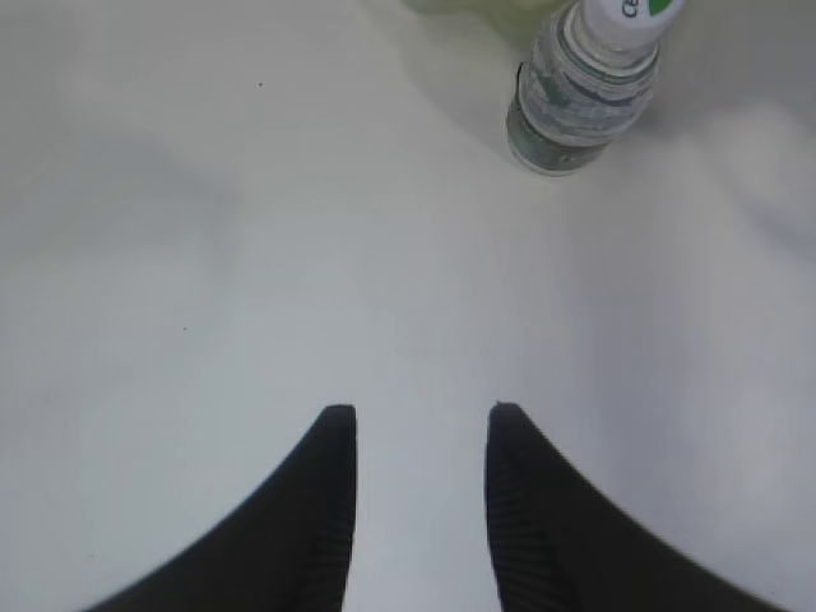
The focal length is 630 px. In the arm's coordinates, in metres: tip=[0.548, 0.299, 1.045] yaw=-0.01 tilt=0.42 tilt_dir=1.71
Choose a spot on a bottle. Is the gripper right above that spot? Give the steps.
Bottle: pixel (584, 82)
Going straight down, the gripper lands at: (444, 362)
Gap right in the image: about 0.058 m
Gap up in the image: about 0.124 m
Image right, in the arm's axes = (cos(yaw), sin(yaw)) = (cos(-0.01), sin(-0.01)) = (1.000, -0.010)
Image up, in the arm's axes = (-sin(yaw), cos(yaw)) = (0.010, 1.000)
Move = gap right * image right + gap up * image up = 0.058 * (1.000, -0.010) + 0.124 * (0.010, 1.000) = (0.059, 0.123) m
Target = tip + move = (0.548, 0.299) + (0.059, 0.123) = (0.607, 0.422) m
Distance to move = sqrt(0.059^2 + 0.123^2) = 0.136 m
Lined up (within 0.02 m)? 0.136 >= 0.02, so no
